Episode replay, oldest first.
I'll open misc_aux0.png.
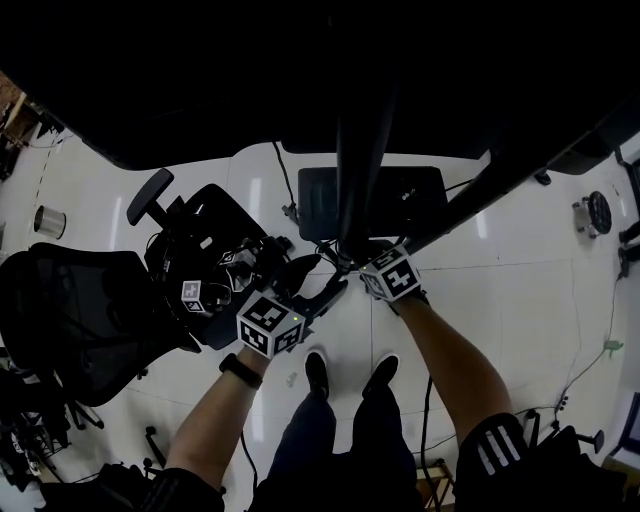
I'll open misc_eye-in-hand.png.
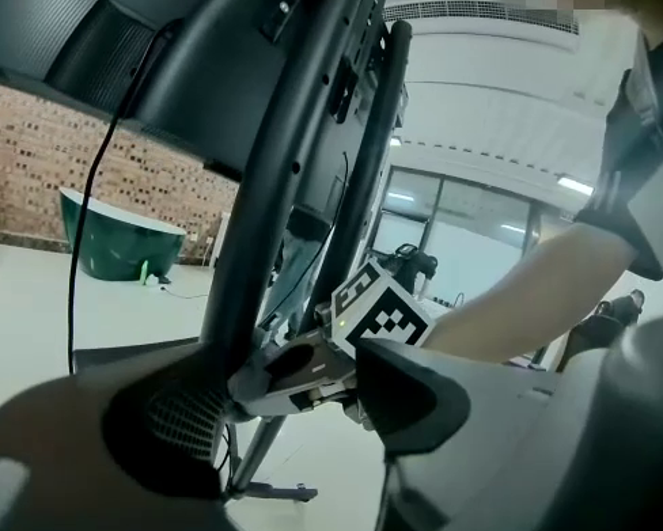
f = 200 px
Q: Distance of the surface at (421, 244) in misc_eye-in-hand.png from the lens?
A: 139.7 inches
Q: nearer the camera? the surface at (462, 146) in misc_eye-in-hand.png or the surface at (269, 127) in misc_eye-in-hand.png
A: The surface at (269, 127) in misc_eye-in-hand.png
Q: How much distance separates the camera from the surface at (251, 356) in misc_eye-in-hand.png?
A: 6.9 inches
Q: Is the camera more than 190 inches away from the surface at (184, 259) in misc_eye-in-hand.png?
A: No
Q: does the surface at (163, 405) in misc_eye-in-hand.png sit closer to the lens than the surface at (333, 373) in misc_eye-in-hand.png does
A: Yes
